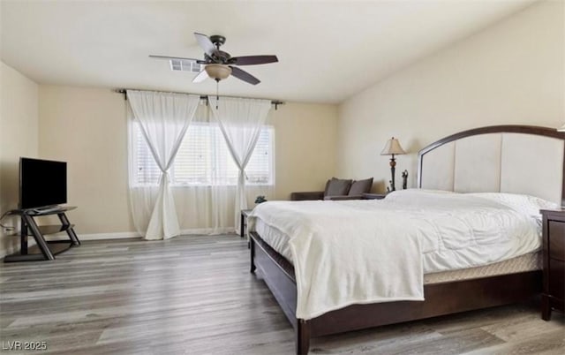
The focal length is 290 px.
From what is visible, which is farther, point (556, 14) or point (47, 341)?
point (556, 14)

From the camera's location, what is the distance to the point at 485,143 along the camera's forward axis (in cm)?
279

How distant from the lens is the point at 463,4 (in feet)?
8.05

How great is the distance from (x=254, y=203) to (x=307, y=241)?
3.90m

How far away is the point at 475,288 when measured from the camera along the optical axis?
2.01 metres

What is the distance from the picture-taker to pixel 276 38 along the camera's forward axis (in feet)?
9.93

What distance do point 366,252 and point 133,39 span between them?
3.10m

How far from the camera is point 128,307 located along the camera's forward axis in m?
2.31

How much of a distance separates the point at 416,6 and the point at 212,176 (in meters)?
3.99

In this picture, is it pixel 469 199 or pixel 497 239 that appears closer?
pixel 497 239

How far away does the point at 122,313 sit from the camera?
2.21m

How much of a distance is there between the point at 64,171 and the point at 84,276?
215 cm

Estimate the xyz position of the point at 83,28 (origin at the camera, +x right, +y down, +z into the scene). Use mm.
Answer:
(-1953, -1459, 2807)

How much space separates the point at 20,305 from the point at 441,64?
4.78 meters

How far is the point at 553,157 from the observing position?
2.27m

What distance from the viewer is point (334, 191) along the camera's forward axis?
500cm

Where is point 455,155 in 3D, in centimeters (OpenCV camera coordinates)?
(189, -24, 313)

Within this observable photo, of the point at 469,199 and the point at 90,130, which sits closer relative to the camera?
the point at 469,199

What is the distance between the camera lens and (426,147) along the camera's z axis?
11.6 feet

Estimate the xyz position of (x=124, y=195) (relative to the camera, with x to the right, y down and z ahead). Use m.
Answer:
(-2.70, 0.31, 4.90)

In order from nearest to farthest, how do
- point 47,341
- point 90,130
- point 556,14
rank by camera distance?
point 47,341 < point 556,14 < point 90,130

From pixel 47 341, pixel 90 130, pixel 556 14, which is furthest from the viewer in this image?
pixel 90 130

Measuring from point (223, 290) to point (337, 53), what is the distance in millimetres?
2897
